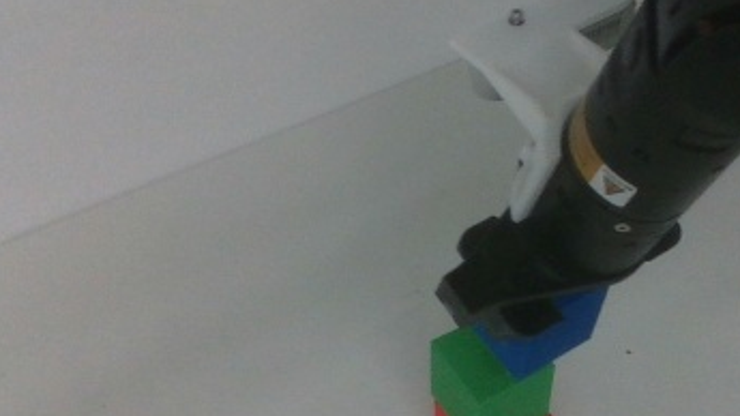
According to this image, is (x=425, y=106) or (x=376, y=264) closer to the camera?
(x=376, y=264)

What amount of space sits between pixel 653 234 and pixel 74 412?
431mm

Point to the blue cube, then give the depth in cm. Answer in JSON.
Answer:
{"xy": [548, 327], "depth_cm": 44.2}

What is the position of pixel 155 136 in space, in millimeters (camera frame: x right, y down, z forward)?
(-162, -54, 777)

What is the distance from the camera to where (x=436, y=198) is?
30.23 inches

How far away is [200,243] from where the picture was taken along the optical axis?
0.75 metres

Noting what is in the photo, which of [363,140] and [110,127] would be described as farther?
[363,140]

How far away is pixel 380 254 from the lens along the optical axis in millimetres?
729

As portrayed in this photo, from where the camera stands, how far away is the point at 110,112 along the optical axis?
0.74 metres

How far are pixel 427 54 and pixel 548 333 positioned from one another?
18.62 inches

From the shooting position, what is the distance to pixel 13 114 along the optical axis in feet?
2.31

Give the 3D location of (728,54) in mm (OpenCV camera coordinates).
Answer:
(94, -41, 251)

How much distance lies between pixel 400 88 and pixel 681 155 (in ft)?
1.93

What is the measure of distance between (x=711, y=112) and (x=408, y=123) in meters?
0.57

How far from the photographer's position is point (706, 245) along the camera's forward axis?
2.318 ft

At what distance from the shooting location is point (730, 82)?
0.845 feet

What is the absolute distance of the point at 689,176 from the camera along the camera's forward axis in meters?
0.31

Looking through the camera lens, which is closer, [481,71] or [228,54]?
[481,71]
